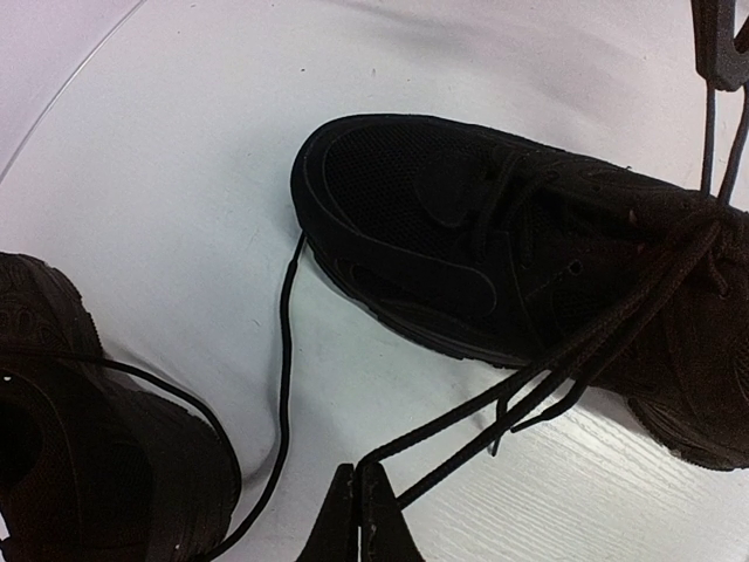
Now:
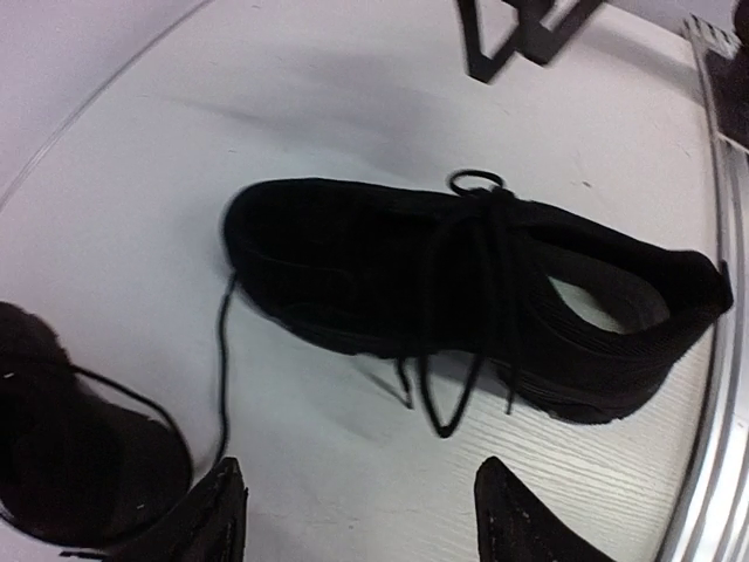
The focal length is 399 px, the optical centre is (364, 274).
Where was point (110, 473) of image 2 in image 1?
[138, 512]
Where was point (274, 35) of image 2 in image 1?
out of view
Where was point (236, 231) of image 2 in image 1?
[315, 187]
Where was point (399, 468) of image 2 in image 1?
[497, 504]
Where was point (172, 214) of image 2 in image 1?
[224, 148]
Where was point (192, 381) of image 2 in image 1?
[244, 371]
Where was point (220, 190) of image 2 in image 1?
[287, 119]
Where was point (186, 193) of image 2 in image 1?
[242, 122]
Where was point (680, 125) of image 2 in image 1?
out of view
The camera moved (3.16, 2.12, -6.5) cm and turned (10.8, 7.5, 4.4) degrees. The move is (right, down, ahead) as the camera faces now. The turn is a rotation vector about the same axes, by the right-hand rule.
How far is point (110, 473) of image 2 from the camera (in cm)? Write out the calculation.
Same point in image 1: (138, 512)
Lens distortion: too large to triangulate
Depth: about 15.2 cm
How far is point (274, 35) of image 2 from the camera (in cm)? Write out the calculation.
Same point in image 1: out of view, so can't triangulate
Depth: about 41.6 cm
